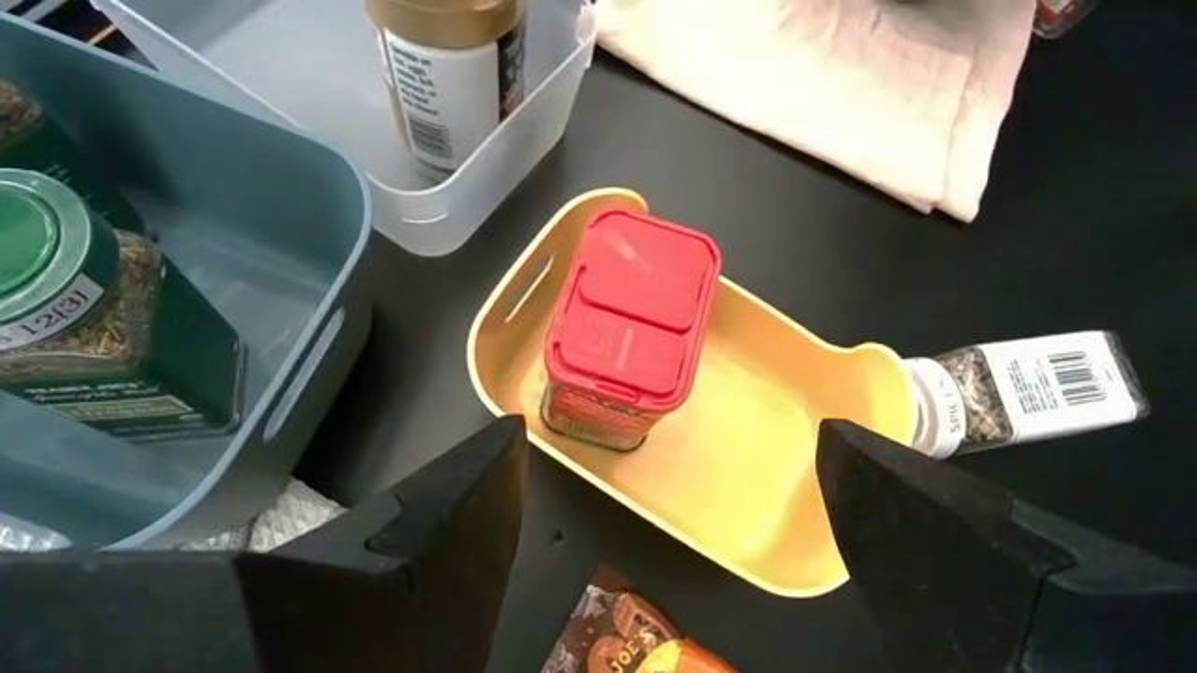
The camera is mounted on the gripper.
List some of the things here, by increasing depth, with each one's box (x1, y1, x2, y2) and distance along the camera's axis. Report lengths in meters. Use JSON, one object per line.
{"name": "green lid spice jar", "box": [0, 168, 245, 439], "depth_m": 0.162}
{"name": "red spice container", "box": [541, 211, 722, 451], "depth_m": 0.190}
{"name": "brown lid jar", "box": [367, 0, 526, 176], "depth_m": 0.221}
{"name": "bubble wrap", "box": [0, 480, 344, 551], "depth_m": 0.226}
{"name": "clear spice bottle", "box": [905, 331, 1148, 460], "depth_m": 0.249}
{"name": "blue-gray plastic bin", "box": [0, 15, 370, 548], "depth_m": 0.252}
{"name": "yellow plastic bin", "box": [468, 189, 916, 596], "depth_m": 0.263}
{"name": "white plastic bin", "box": [92, 0, 595, 256], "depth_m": 0.307}
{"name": "beige cloth", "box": [597, 0, 1036, 221], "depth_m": 0.352}

